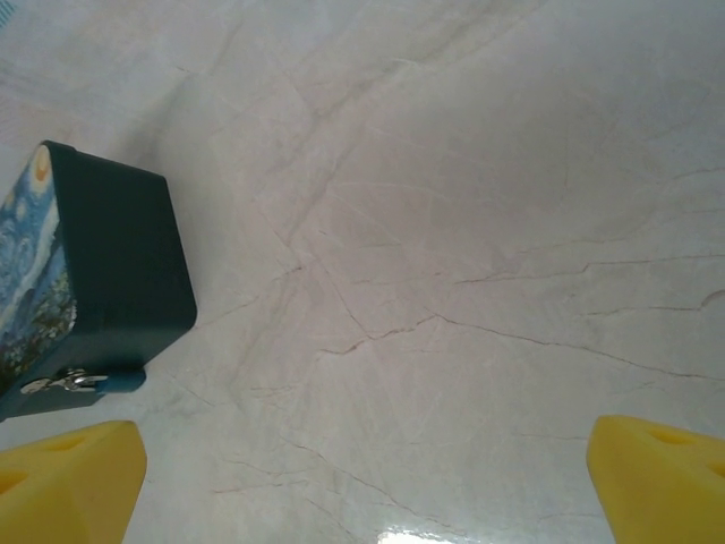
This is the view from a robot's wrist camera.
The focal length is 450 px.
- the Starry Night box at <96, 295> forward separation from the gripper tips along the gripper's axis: 14.3 centimetres
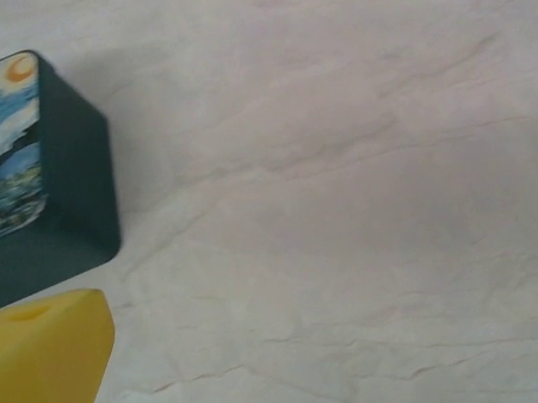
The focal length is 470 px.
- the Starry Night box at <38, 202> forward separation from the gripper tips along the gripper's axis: 12.9 centimetres
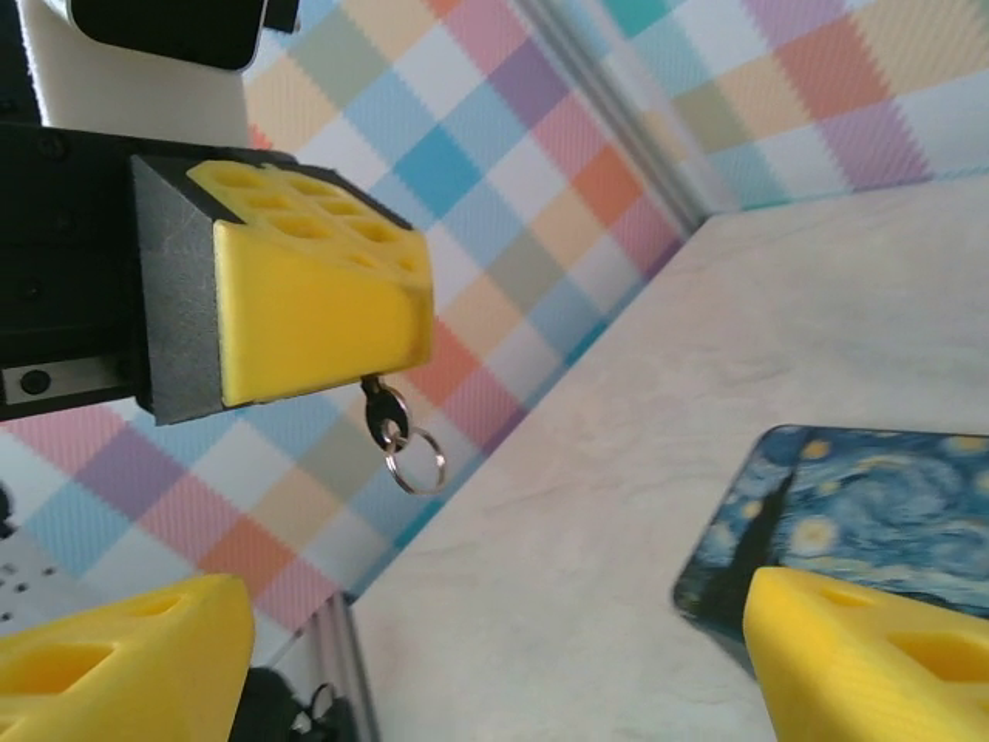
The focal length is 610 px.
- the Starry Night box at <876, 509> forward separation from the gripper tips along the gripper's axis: 15.4 centimetres
